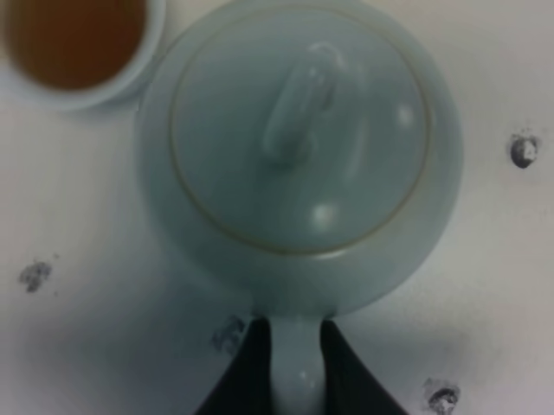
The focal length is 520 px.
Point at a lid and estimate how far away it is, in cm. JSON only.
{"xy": [299, 120], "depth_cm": 16.4}
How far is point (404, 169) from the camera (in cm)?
17.1
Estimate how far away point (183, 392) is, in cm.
18.0
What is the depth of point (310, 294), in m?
0.168
